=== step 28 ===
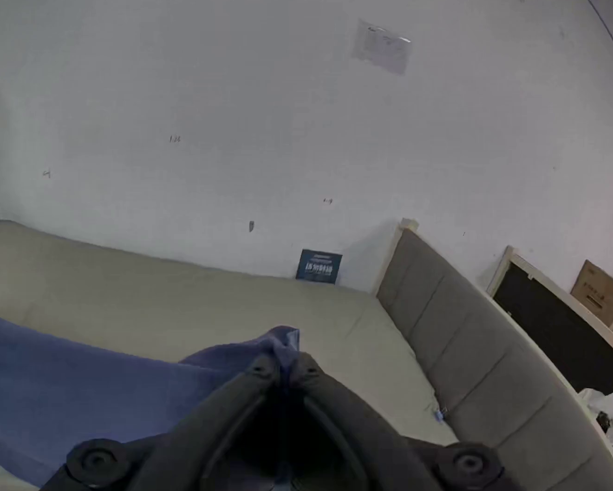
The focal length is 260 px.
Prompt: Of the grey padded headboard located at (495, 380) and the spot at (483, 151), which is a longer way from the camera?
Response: spot at (483, 151)

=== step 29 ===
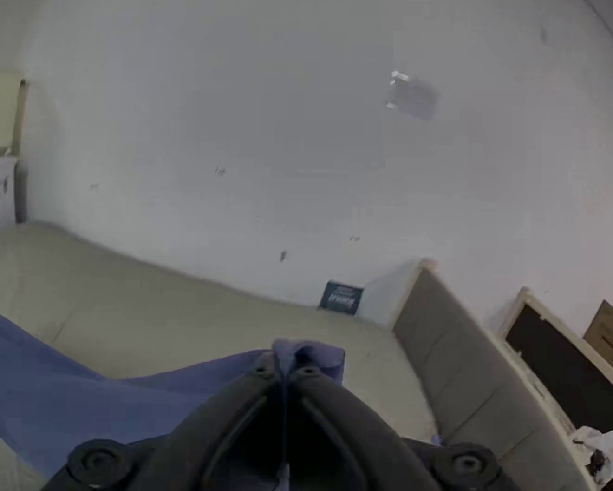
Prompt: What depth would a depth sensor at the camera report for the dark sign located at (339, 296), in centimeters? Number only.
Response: 119.8

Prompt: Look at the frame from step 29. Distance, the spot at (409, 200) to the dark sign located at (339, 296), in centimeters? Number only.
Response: 53.0

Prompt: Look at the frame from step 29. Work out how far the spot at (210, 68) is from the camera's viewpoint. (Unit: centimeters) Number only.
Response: 84.5

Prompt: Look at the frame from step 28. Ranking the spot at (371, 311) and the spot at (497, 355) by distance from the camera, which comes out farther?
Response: spot at (371, 311)

